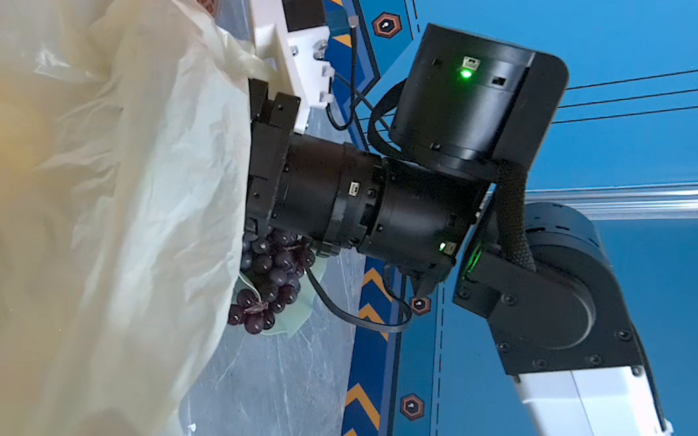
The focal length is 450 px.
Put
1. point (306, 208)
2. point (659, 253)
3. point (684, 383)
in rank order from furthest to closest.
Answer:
point (659, 253)
point (684, 383)
point (306, 208)

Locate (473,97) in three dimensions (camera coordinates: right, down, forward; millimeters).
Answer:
(54, -54, 236)

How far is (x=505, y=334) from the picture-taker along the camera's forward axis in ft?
0.848

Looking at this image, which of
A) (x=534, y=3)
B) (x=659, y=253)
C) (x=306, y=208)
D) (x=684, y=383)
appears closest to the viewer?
(x=306, y=208)

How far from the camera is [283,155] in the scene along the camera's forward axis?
0.230 m

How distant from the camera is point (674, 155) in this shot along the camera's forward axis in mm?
937

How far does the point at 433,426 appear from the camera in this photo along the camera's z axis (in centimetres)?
89.5

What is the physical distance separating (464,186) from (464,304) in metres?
0.060

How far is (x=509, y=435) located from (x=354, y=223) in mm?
747

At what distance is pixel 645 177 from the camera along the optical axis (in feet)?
3.244

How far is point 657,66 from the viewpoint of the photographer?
0.798m

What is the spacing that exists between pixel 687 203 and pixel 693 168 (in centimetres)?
6.7

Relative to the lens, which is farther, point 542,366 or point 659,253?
point 659,253

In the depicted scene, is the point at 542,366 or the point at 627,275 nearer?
the point at 542,366

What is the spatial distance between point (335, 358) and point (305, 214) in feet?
2.009

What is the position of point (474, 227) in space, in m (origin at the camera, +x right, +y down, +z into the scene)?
(0.062, 0.005, 0.269)

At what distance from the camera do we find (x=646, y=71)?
31.70 inches

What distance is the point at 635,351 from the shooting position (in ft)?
0.834

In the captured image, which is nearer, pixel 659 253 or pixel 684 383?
pixel 684 383

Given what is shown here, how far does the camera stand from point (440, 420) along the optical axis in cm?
89.9

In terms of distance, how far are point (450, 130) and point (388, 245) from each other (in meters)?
0.067

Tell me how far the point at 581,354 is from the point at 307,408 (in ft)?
1.731

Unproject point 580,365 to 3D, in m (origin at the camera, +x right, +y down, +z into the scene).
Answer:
(0.107, 0.068, 0.260)
